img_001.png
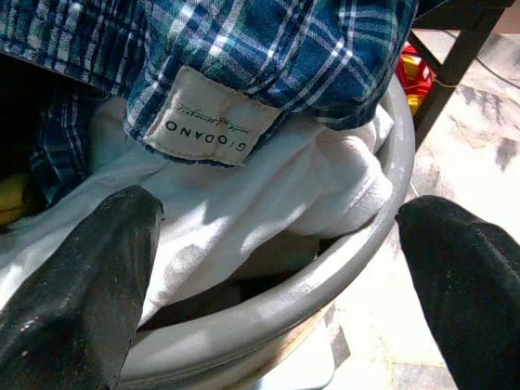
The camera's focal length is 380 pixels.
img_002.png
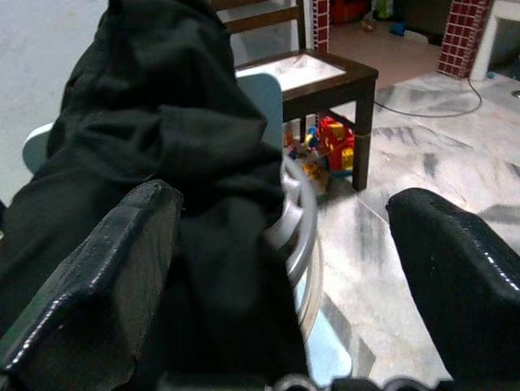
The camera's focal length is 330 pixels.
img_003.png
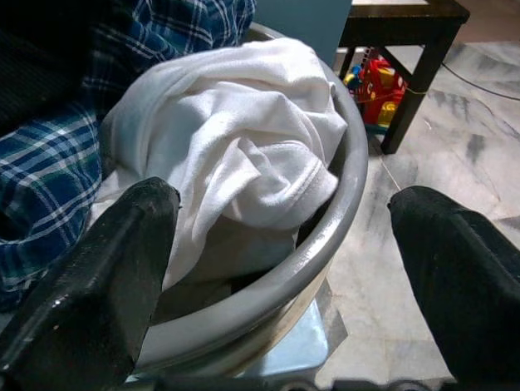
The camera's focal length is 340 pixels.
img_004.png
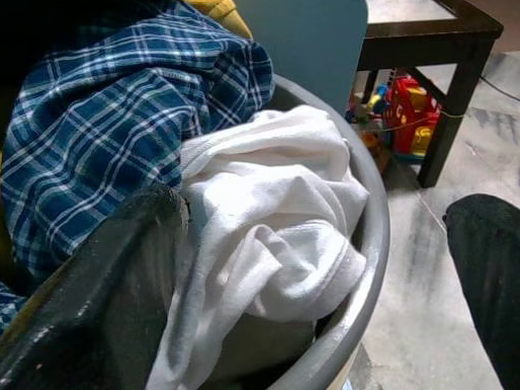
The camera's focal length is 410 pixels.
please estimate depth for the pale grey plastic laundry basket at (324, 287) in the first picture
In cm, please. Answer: 15 centimeters.
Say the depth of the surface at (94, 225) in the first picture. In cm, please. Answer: 8 centimeters.
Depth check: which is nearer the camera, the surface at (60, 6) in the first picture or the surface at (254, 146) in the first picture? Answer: The surface at (60, 6) in the first picture.
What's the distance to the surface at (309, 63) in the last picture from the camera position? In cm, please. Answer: 40 centimeters.
